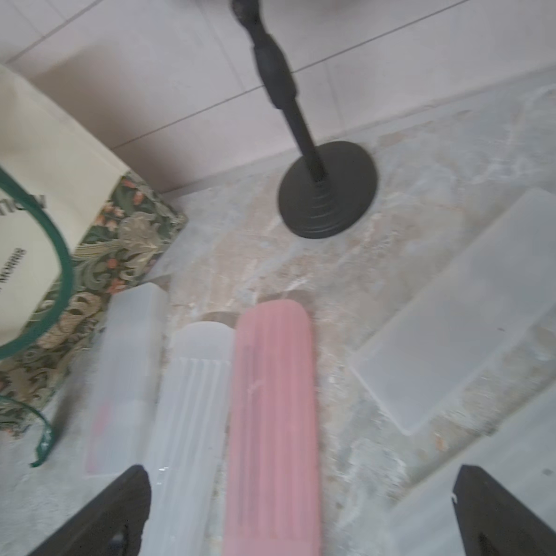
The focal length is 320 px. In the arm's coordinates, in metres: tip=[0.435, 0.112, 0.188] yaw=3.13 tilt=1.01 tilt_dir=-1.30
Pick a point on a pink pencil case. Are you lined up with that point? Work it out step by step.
Pink pencil case: at (273, 415)
Going straight down, the gripper lands at: (396, 475)
Error right in the image ≈ -0.096 m
Error up in the image ≈ 0.042 m
Image right, in the arm's axes = (cos(yaw), sin(yaw)) = (cos(3.13), sin(3.13)) = (-1.000, 0.012)
Image up, in the arm's axes = (-sin(yaw), cos(yaw)) = (-0.012, -1.000)
Move = error right × image right + error up × image up = -0.096 × (-1.000, 0.012) + 0.042 × (-0.012, -1.000) = (0.095, -0.043) m
Goal = tip + move = (0.435, 0.112) + (0.095, -0.043) = (0.530, 0.069) m
Length of the move = √(0.095² + (-0.043)²) = 0.104 m
Lined up (within 0.02 m)? 0.104 ≥ 0.02, so no
